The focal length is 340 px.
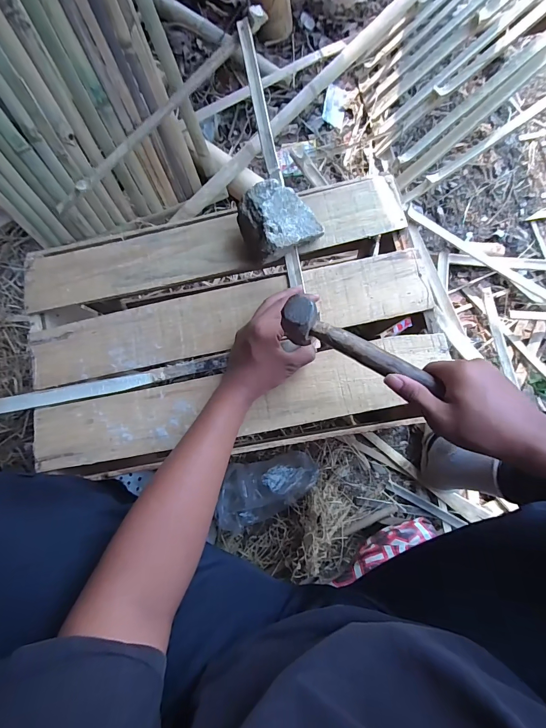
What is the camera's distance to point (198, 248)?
536 millimetres

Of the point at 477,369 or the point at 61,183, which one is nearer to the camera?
the point at 477,369

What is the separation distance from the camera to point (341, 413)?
1.498 ft

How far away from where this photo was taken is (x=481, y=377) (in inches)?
12.41

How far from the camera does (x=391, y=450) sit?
0.763 meters

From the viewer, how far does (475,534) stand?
447mm

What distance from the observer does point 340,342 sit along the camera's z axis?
0.361 meters

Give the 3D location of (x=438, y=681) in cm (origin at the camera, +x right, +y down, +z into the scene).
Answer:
(11.0, 21.1, 22.8)

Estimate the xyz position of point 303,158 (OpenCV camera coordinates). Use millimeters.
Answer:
(69, -470, 788)

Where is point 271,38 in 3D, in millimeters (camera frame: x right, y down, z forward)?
(-5, -857, 906)

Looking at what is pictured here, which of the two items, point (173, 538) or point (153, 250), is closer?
point (173, 538)

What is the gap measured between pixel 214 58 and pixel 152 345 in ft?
1.605

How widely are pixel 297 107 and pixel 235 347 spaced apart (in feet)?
2.181

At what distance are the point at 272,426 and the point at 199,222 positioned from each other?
0.339 meters

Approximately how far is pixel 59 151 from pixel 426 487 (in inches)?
40.59

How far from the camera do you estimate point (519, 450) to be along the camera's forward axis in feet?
0.937

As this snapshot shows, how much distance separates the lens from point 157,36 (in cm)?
60.3

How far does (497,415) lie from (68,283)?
588 mm

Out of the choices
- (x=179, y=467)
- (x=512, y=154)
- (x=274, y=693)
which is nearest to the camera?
(x=274, y=693)

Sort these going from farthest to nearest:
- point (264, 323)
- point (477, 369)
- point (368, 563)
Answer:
point (368, 563) → point (264, 323) → point (477, 369)

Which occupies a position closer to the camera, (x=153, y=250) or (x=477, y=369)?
(x=477, y=369)

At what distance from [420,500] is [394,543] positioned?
0.225 metres

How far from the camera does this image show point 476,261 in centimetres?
75.8
